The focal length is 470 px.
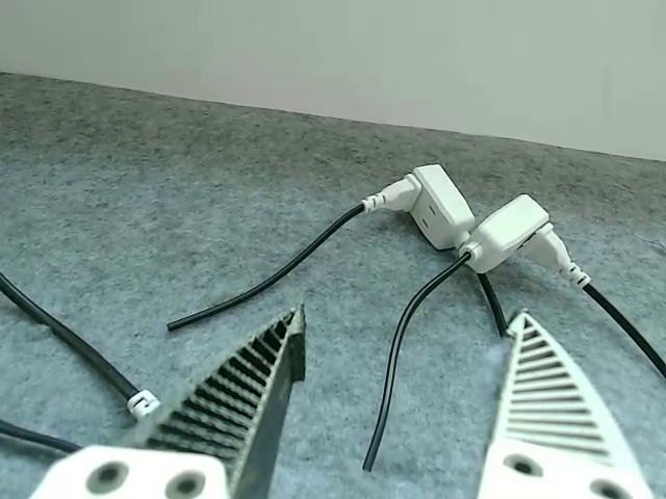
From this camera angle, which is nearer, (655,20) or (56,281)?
(56,281)

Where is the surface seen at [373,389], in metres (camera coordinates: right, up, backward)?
(0.018, -0.062, -0.207)

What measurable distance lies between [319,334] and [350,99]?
0.762 ft

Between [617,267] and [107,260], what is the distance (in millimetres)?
299

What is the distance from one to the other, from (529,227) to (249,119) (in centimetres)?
22.8

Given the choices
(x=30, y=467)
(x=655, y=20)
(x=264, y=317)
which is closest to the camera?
(x=30, y=467)

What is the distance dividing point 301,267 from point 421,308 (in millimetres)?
68

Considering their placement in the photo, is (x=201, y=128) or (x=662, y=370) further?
(x=201, y=128)

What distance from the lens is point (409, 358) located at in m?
0.222

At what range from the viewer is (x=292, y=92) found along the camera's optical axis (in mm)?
385

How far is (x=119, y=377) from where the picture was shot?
18.7 centimetres

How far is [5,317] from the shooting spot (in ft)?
0.688

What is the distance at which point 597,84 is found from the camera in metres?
0.379

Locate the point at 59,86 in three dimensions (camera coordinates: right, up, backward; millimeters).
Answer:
(-215, 128, -370)

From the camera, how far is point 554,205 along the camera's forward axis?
34.0 centimetres

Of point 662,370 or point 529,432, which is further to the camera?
point 662,370

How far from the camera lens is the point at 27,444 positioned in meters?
0.169

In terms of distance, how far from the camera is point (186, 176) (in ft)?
1.003

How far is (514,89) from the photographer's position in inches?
15.03

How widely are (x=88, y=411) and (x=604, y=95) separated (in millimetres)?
419

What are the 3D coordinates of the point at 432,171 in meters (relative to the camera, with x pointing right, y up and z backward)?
(0.061, 0.048, -0.289)

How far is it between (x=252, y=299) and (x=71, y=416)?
0.090 meters

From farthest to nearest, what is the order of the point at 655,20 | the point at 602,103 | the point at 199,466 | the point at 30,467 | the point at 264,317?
the point at 602,103 > the point at 655,20 > the point at 264,317 > the point at 30,467 > the point at 199,466
